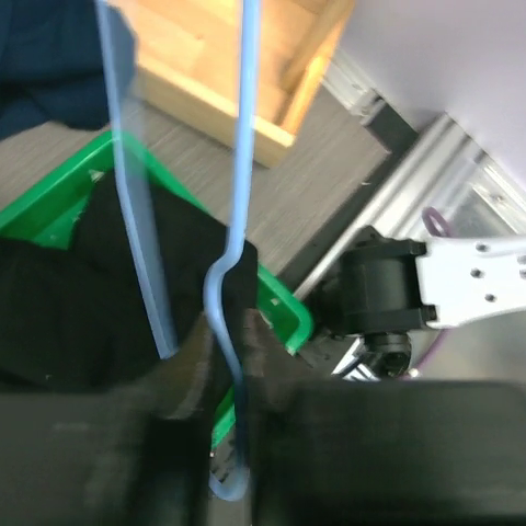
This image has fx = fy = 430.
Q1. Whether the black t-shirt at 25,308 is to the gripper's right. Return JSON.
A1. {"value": false}

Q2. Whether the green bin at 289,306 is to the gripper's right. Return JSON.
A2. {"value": true}

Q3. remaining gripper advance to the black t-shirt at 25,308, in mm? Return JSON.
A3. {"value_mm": 71}

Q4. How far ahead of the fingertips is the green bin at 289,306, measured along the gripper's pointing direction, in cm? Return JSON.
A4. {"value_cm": 13.3}

